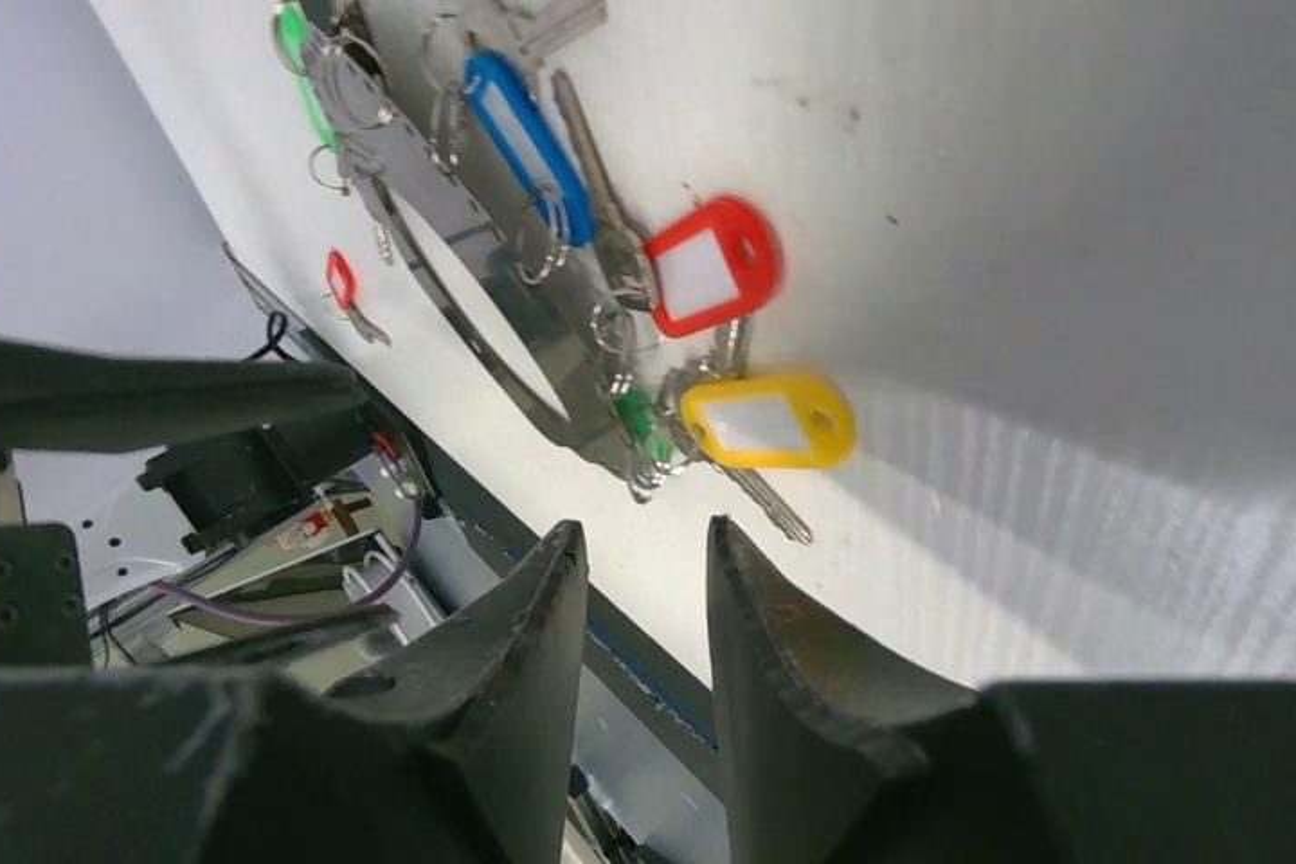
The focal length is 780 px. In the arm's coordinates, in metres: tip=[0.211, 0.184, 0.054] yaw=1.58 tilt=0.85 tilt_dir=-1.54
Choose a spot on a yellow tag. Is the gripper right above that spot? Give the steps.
Yellow tag: at (771, 422)
Where the gripper would land: (776, 434)
Error right in the picture ≈ -0.002 m
Error up in the picture ≈ 0.003 m
Picture right, in the arm's axes = (cos(yaw), sin(yaw)) = (cos(1.58), sin(1.58)) = (-0.009, 1.000)
Picture up, in the arm's axes = (-sin(yaw), cos(yaw)) = (-1.000, -0.009)
Move = error right * picture right + error up * picture up = -0.002 * (-0.009, 1.000) + 0.003 * (-1.000, -0.009) = (-0.003, -0.002) m
New position = tip + move = (0.211, 0.184) + (-0.003, -0.002) = (0.208, 0.182) m
Length of the move = sqrt((-0.003)^2 + (-0.002)^2) = 0.004 m
Lined up (within 0.02 m)? 0.004 < 0.02, so yes
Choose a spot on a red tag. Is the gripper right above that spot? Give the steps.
Red tag: at (717, 261)
Where the gripper would land: (776, 434)
Error right in the picture ≈ -0.021 m
Error up in the picture ≈ 0.033 m
Picture right, in the arm's axes = (cos(yaw), sin(yaw)) = (cos(1.58), sin(1.58)) = (-0.009, 1.000)
Picture up, in the arm's axes = (-sin(yaw), cos(yaw)) = (-1.000, -0.009)
Move = error right * picture right + error up * picture up = -0.021 * (-0.009, 1.000) + 0.033 * (-1.000, -0.009) = (-0.033, -0.021) m
New position = tip + move = (0.211, 0.184) + (-0.033, -0.021) = (0.178, 0.163) m
Length of the move = sqrt((-0.033)^2 + (-0.021)^2) = 0.039 m
Lined up (within 0.02 m)? 0.039 >= 0.02, so no
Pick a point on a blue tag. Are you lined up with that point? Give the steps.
Blue tag: at (506, 108)
Where the gripper would land: (776, 434)
Error right in the picture ≈ -0.085 m
Error up in the picture ≈ 0.040 m
Picture right, in the arm's axes = (cos(yaw), sin(yaw)) = (cos(1.58), sin(1.58)) = (-0.009, 1.000)
Picture up, in the arm's axes = (-sin(yaw), cos(yaw)) = (-1.000, -0.009)
Move = error right * picture right + error up * picture up = -0.085 * (-0.009, 1.000) + 0.040 * (-1.000, -0.009) = (-0.039, -0.085) m
New position = tip + move = (0.211, 0.184) + (-0.039, -0.085) = (0.172, 0.099) m
Length of the move = sqrt((-0.039)^2 + (-0.085)^2) = 0.094 m
Lined up (within 0.02 m)? 0.094 >= 0.02, so no
